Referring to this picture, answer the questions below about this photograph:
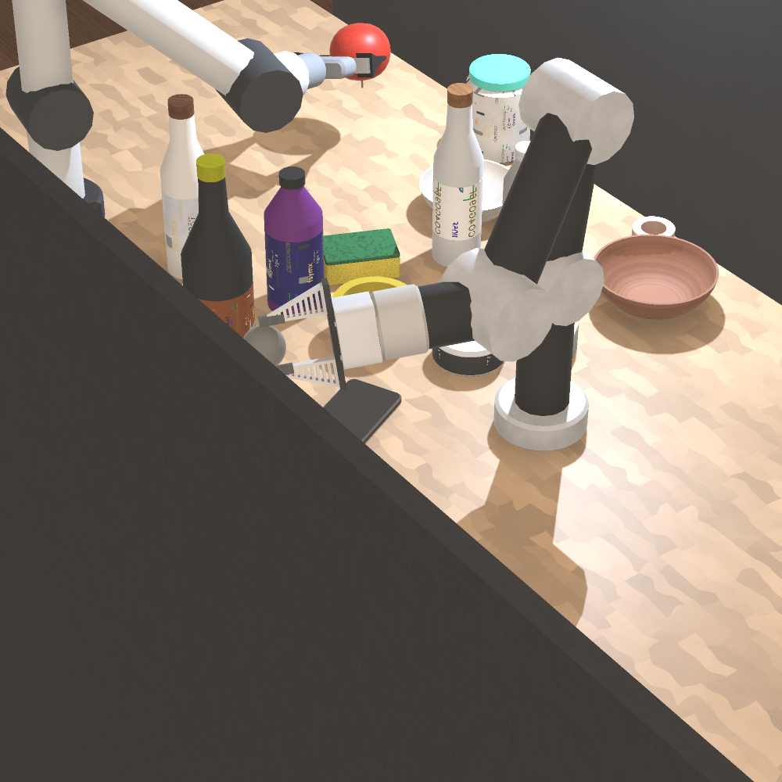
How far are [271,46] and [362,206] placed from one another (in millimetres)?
455

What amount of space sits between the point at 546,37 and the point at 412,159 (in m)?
0.272

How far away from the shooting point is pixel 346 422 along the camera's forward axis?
2230 mm

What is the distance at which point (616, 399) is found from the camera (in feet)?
7.470

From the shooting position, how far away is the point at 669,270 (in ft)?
8.067

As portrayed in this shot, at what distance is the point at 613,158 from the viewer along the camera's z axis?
276.0 cm

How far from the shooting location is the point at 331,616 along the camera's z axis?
1.513 meters

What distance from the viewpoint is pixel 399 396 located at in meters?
2.267

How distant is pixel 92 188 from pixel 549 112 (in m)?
0.784

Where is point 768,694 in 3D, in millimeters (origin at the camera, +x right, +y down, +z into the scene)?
(356, 287, 1914)

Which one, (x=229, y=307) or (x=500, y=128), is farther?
(x=500, y=128)

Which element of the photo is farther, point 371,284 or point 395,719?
point 371,284

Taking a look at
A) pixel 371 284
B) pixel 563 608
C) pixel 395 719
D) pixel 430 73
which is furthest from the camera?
pixel 430 73

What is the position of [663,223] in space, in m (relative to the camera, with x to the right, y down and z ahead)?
(0.340, -0.209, 2.534)

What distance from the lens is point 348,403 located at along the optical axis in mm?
2258

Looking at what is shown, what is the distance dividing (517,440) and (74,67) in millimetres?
1045

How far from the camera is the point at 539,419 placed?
219.2cm
